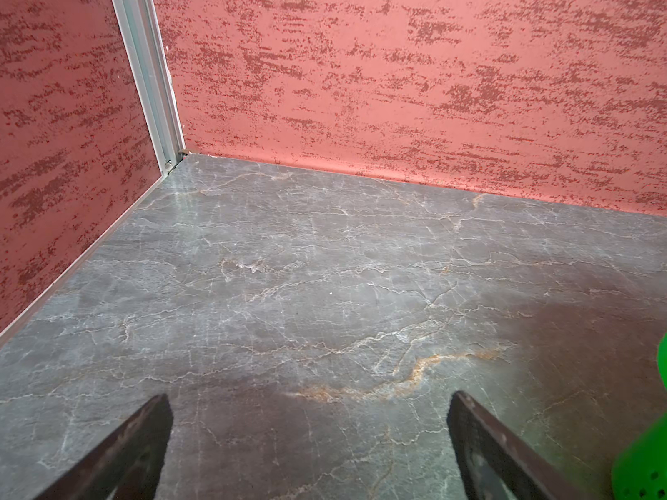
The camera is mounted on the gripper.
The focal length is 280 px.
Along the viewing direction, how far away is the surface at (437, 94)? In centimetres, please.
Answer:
About 38.0 centimetres from the camera.
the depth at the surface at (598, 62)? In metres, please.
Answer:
Close to 0.350 metres.
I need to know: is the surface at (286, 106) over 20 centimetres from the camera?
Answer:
Yes
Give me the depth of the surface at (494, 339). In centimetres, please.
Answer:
Depth: 25.0 centimetres.
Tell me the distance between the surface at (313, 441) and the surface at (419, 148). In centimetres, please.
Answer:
That's roughly 38.3 centimetres.
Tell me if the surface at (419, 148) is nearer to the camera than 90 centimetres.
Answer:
Yes
